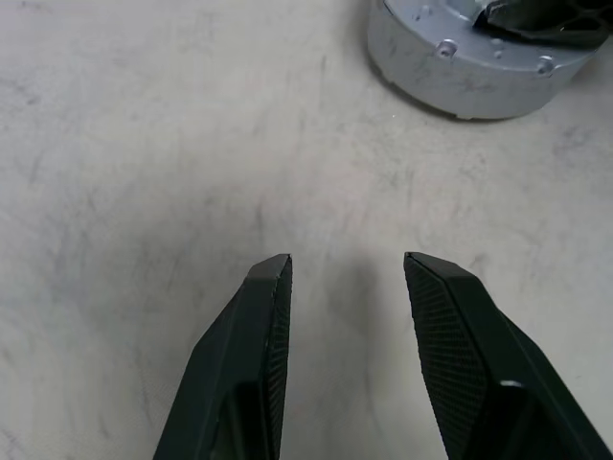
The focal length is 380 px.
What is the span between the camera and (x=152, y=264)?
0.375ft

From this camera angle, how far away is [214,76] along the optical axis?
0.479 ft

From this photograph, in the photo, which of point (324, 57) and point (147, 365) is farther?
point (324, 57)

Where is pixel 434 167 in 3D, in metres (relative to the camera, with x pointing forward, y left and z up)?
(0.135, -0.046, 0.023)

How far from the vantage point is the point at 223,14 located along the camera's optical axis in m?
0.159

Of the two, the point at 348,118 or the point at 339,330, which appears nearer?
the point at 339,330

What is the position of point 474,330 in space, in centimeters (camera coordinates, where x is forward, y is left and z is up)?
(6.5, -2.9, -1.7)

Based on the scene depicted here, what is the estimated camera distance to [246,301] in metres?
0.088

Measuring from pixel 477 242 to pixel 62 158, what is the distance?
0.467 feet

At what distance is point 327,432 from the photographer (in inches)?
3.75

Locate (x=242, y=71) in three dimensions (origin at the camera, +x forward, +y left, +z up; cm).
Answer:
(14.8, 2.5, 6.3)

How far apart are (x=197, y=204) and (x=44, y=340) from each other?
5.8 centimetres

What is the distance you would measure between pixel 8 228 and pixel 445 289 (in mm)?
128

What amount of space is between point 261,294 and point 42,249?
0.242 feet

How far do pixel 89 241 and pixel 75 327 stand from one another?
0.026 meters

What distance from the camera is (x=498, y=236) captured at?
12.6cm

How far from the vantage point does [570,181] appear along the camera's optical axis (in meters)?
0.136

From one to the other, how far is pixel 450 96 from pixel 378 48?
32mm

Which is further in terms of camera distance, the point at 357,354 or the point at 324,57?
the point at 324,57

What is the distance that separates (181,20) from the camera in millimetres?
157

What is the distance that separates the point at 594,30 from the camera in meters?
0.122
